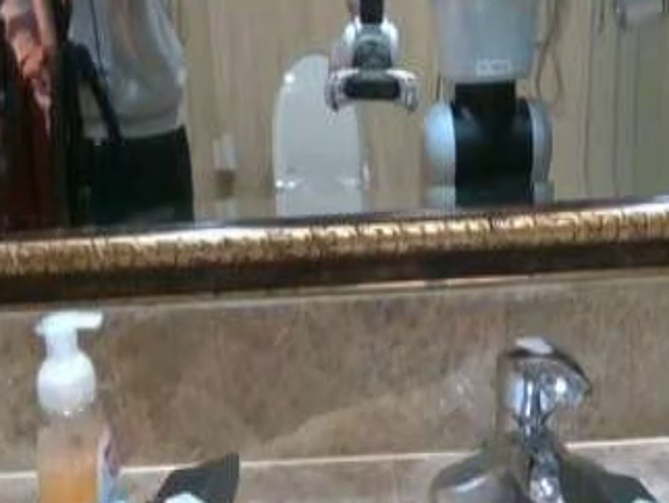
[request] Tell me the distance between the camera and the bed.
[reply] no bed in this image
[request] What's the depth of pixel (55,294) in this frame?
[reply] 503 mm
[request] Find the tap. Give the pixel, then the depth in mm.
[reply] (524,435), 421 mm
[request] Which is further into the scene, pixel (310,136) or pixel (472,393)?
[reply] pixel (310,136)
